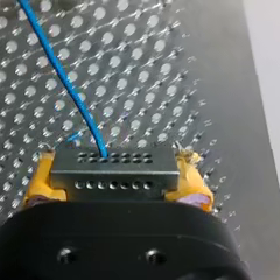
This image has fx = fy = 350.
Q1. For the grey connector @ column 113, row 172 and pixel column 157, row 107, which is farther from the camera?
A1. pixel column 157, row 107

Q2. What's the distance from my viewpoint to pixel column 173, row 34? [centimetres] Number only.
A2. 29.7

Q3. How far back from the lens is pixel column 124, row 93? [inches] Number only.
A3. 12.3

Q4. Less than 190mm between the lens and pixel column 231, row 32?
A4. No.

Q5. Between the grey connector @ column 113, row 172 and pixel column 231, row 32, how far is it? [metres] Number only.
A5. 0.223

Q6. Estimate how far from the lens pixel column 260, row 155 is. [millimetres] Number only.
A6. 340

